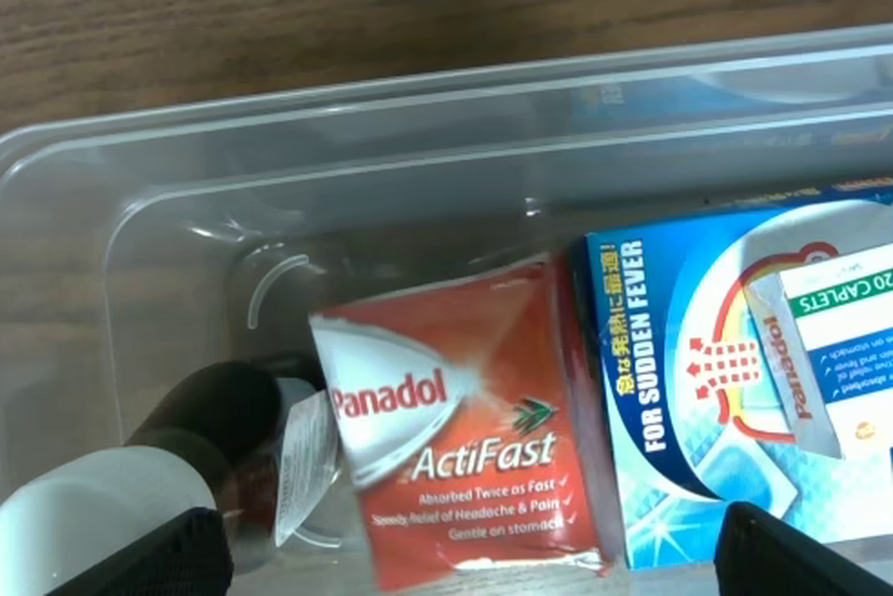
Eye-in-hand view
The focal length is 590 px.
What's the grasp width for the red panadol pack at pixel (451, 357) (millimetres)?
About 75 mm

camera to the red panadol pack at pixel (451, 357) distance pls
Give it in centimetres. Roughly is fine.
About 16 cm

